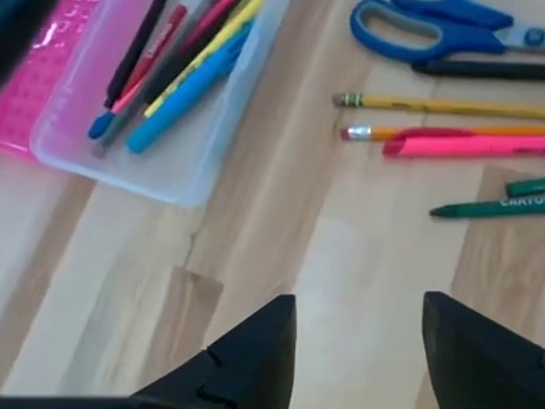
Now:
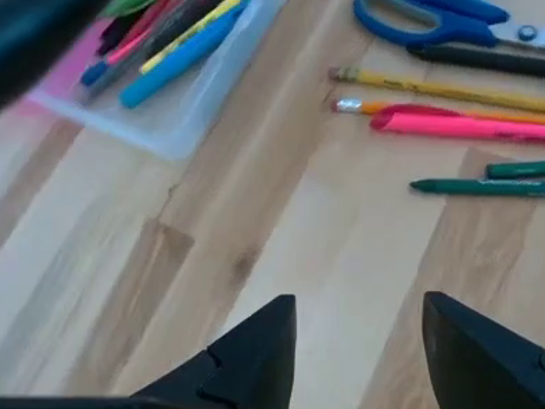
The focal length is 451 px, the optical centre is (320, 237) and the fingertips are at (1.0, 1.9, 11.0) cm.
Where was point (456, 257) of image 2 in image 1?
[485, 281]
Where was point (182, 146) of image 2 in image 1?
[197, 193]
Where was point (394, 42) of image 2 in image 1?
[397, 59]
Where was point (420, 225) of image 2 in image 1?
[446, 251]
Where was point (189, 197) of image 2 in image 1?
[212, 242]
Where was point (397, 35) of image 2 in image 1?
[399, 52]
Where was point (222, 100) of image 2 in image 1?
[231, 137]
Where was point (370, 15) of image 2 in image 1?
[370, 34]
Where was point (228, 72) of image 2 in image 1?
[233, 112]
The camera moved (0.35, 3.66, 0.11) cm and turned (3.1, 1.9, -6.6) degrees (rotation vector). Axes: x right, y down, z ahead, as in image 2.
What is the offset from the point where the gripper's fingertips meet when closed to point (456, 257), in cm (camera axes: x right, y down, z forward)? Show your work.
Same point in image 1: (485, 281)
Lens distortion: small
With the camera's turn undone = (485, 281) rotated by (-3.1, -1.9, 6.6) degrees = (462, 323)
Shift in y = 323 - 257 = 66 px
Pixels from centre = 323 - 237 = 86 px
Depth = (focal length * move down - pixels from centre * move ahead) / shift = (451 * 3.66 - 86 * 0.11) / 66 = (1650.66 - 9.46) / 66 = 1641.2 / 66 = 24.9 cm
Right of the camera = (x - centre x) * depth / focal length = (456 - 320) * 24.9 / 451 = 7.5 cm
Down from the camera = (y - centre y) * depth / focal length = (257 - 237) * 24.9 / 451 = 1.1 cm
Offset = (right, down, depth) - fingertips = (7.5, 1.1, 24.9) - (1.0, 1.9, 11.0) = (6.5, -0.8, 13.9) cm
Between the fingers? no
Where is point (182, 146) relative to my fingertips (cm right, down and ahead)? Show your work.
Same point in image 1: (197, 193)
Lens distortion: small
With the camera's turn undone = (197, 193) rotated by (-3.1, -1.9, 6.6) degrees = (186, 202)
Shift in y = 202 - 146 = 56 px
Pixels from centre = 202 - 237 = -35 px
Depth = (focal length * move down - pixels from centre * move ahead) / shift = (451 * 3.66 - (-35) * 0.11) / 56 = (1650.66 - (-3.85)) / 56 = 1654.51 / 56 = 29.5 cm
Right of the camera = (x - centre x) * depth / focal length = (182 - 320) * 29.5 / 451 = -9.0 cm
Down from the camera = (y - centre y) * depth / focal length = (146 - 237) * 29.5 / 451 = -6.0 cm
Offset = (right, down, depth) - fingertips = (-9.0, -6.0, 29.5) - (1.0, 1.9, 11.0) = (-10.0, -7.9, 18.5) cm
Between the fingers? no
